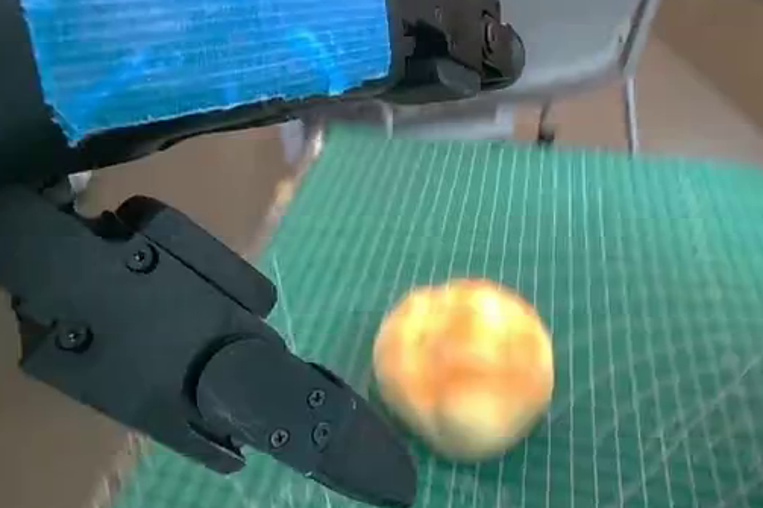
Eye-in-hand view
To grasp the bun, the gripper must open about three inches.
